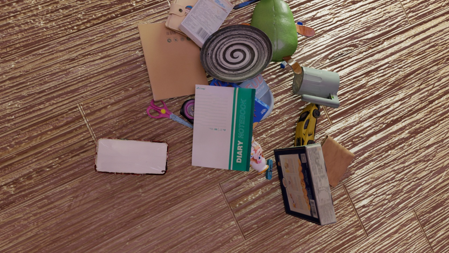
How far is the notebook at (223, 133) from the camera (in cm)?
80.2
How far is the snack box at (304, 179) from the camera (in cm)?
79.8
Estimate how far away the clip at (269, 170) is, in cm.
86.8
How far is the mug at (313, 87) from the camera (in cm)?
87.2
